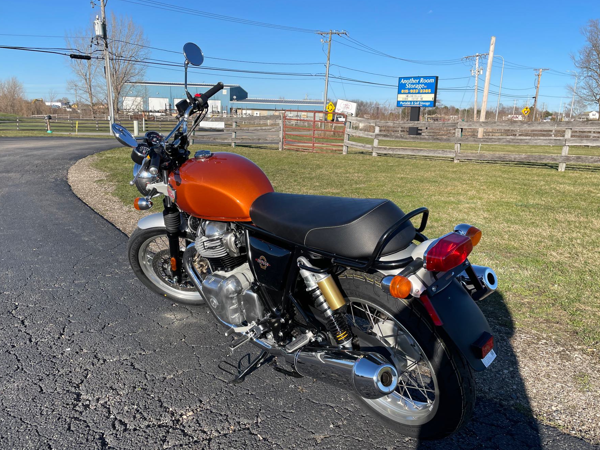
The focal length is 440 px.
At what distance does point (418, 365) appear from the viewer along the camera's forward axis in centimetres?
225

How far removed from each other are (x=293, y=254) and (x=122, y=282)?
2.48 metres

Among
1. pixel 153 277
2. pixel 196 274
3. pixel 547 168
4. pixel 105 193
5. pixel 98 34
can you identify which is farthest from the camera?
pixel 98 34

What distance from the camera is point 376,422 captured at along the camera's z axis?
2.44 metres

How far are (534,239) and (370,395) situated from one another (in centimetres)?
436

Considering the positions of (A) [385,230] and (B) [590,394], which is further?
(B) [590,394]

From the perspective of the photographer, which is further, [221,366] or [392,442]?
[221,366]

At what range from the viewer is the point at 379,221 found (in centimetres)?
208

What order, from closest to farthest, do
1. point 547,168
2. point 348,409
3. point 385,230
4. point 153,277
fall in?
point 385,230 < point 348,409 < point 153,277 < point 547,168

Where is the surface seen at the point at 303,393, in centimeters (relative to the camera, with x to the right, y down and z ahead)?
(2, 103, 267)

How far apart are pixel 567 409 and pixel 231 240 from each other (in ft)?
7.14

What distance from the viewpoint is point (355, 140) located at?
3002 centimetres

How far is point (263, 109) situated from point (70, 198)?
69.4m

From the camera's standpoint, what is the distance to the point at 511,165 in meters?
14.3

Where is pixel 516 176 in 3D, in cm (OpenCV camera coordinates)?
(558, -124, 1143)

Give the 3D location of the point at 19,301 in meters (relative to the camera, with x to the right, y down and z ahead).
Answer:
(-2.41, 0.66, 3.71)

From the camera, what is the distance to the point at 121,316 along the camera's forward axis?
354 centimetres

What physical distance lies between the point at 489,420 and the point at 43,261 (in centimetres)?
446

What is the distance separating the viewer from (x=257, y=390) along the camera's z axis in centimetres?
269

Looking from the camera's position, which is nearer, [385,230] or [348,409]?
[385,230]

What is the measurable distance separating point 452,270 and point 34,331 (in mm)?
3028

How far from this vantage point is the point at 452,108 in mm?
74100

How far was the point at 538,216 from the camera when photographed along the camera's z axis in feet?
22.3
